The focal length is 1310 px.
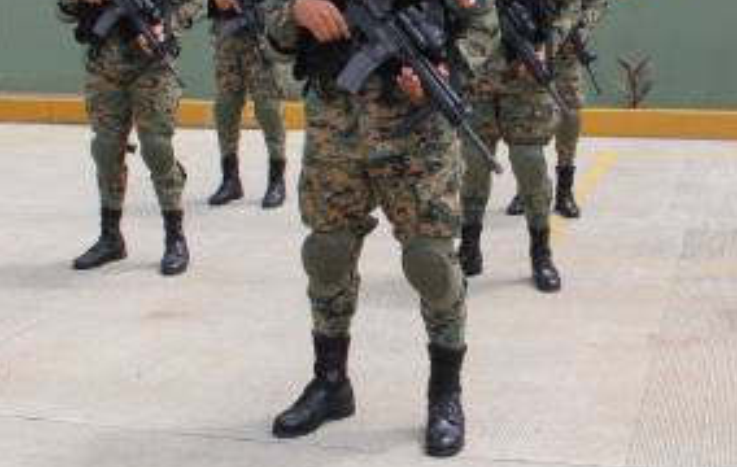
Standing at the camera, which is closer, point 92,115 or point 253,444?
point 253,444

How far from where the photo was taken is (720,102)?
44.0ft

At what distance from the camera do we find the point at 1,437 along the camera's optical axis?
171 inches

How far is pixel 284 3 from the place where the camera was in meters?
4.02

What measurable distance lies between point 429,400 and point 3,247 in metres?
3.81

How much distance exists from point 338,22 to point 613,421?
62.6 inches

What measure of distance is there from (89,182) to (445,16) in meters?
5.90

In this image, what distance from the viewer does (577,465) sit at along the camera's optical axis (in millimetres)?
3910

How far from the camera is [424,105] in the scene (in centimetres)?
390

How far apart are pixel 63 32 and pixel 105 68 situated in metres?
9.05

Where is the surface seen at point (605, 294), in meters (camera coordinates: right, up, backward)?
(1.10, -0.28, -6.04)

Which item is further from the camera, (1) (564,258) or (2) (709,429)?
(1) (564,258)

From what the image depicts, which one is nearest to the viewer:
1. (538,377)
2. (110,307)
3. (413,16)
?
(413,16)

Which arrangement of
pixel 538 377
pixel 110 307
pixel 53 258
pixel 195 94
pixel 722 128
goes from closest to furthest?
pixel 538 377 < pixel 110 307 < pixel 53 258 < pixel 722 128 < pixel 195 94

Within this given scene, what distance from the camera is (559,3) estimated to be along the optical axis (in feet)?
20.5

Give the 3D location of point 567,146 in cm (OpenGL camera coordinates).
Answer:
(121, 53, -793)

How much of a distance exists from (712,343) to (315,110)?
6.84ft

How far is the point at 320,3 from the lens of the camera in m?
3.85

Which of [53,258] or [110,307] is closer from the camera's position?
[110,307]

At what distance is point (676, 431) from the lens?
418 centimetres

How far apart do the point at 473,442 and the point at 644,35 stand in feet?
33.1

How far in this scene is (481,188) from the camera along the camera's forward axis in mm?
6365

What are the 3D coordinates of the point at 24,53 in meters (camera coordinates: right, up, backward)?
(-3.88, 2.06, -15.39)
